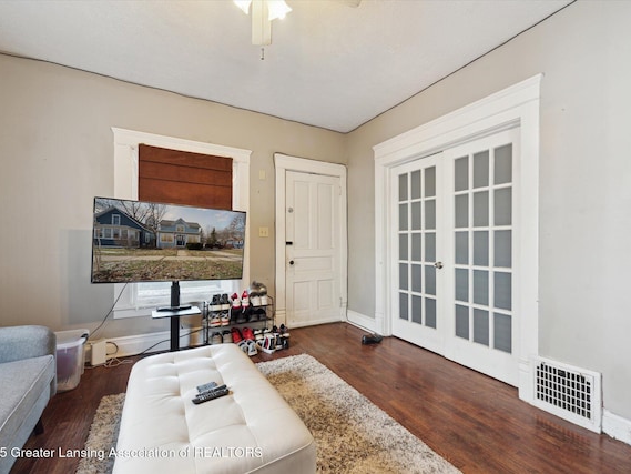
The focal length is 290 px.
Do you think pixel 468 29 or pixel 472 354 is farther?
pixel 472 354

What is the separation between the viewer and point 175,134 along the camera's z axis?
322 cm

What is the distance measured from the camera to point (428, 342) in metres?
3.03

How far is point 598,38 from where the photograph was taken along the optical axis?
5.65ft

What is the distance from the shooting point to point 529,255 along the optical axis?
2053 millimetres

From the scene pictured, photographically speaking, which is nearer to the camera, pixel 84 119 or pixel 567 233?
pixel 567 233

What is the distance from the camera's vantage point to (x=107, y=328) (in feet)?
9.57

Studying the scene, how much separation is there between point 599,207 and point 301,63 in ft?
8.23

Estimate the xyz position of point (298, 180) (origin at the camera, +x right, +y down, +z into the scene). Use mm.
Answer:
(-210, -760, 3914)

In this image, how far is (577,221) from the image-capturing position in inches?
71.4

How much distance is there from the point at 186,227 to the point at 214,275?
53 cm

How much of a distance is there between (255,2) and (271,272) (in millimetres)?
2730

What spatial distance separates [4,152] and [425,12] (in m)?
3.59

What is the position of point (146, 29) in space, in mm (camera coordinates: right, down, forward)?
(-1271, -1575, 2278)

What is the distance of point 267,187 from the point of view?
3704 mm

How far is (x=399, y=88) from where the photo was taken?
2991 millimetres

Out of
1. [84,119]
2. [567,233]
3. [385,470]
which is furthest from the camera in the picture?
[84,119]

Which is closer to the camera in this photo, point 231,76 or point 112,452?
point 112,452

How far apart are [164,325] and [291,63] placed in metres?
2.90

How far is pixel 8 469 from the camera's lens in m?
1.30

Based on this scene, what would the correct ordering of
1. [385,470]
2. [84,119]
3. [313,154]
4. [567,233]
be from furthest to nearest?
[313,154] > [84,119] > [567,233] > [385,470]

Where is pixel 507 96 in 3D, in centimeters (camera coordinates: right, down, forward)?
(151, -111, 220)

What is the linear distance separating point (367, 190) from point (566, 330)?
2522 millimetres
